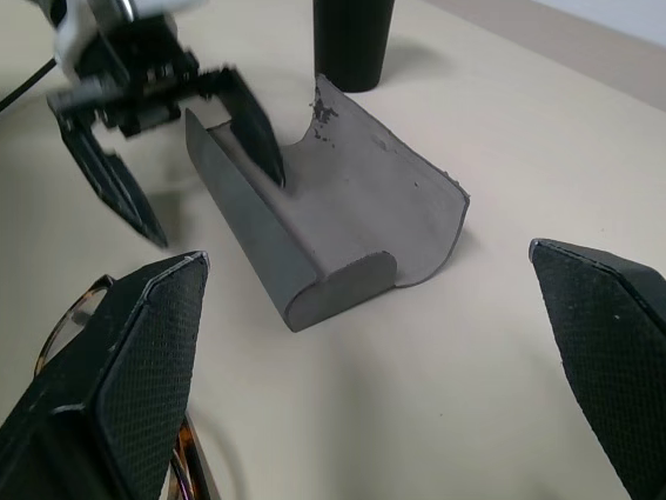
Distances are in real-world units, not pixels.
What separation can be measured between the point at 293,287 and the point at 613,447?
13.7cm

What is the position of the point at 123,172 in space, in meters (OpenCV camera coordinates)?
(-0.104, -0.039, 0.228)

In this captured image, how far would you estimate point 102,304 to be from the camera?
0.071 metres

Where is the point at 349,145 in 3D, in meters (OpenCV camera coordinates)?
(0.010, -0.066, 0.291)

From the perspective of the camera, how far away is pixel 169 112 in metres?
0.260

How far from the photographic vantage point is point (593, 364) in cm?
8.0

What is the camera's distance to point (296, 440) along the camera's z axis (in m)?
0.172

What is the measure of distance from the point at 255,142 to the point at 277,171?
2.2 centimetres

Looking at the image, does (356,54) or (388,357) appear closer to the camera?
(388,357)

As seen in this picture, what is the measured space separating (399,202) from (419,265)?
0.041 metres

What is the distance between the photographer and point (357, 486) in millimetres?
162

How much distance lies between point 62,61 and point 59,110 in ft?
0.103

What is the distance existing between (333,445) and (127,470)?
0.121m

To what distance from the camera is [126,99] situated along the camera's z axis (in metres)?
0.231

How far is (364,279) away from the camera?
215mm

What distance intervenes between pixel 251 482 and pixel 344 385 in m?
0.051

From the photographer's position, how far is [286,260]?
205mm

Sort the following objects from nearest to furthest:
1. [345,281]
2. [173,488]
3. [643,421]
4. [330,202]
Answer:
[643,421], [173,488], [345,281], [330,202]

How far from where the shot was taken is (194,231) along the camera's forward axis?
25.5cm

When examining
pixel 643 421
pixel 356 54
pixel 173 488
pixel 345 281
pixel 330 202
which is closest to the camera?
pixel 643 421

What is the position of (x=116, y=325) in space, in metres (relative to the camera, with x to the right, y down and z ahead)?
(-0.031, 0.011, 0.066)

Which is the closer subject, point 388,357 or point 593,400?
point 593,400

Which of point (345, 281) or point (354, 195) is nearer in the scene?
point (345, 281)
